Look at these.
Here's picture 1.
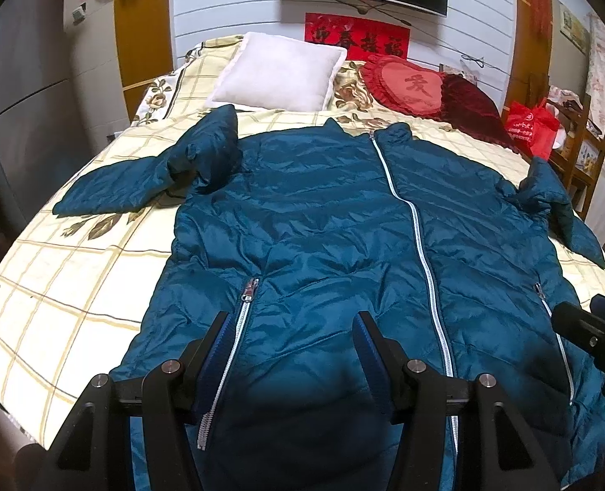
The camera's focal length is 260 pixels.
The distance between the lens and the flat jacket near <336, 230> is 255 millimetres.
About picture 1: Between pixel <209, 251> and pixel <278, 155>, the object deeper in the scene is pixel <278, 155>.
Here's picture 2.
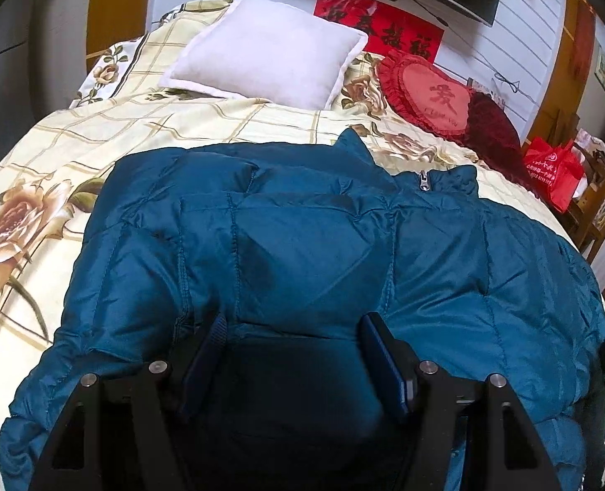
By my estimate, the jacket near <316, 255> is 117 millimetres from the camera.
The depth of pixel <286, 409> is 86 millimetres.
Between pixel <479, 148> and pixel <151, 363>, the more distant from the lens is pixel <479, 148>.
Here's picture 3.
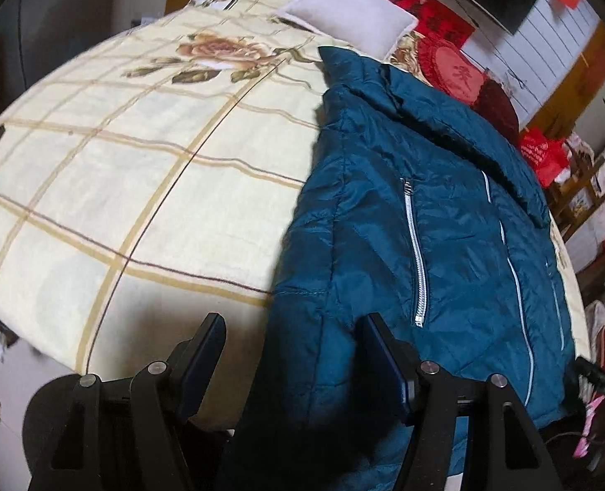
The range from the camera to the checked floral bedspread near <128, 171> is 151 millimetres.
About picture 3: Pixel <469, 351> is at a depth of 138 millimetres.
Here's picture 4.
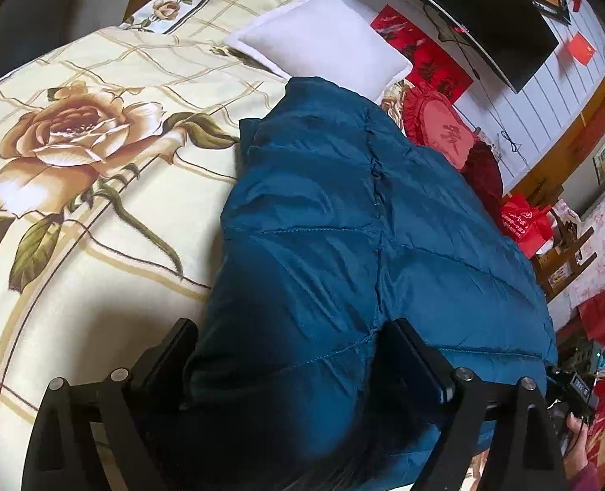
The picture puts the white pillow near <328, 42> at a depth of 466 millimetres.
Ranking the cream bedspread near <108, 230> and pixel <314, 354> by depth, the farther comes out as the cream bedspread near <108, 230>.
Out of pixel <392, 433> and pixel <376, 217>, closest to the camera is pixel <392, 433>.
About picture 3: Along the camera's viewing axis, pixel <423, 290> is 152 millimetres out.
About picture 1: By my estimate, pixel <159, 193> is 343 millimetres from the camera.
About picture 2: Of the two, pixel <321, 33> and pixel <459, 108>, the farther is pixel <459, 108>.
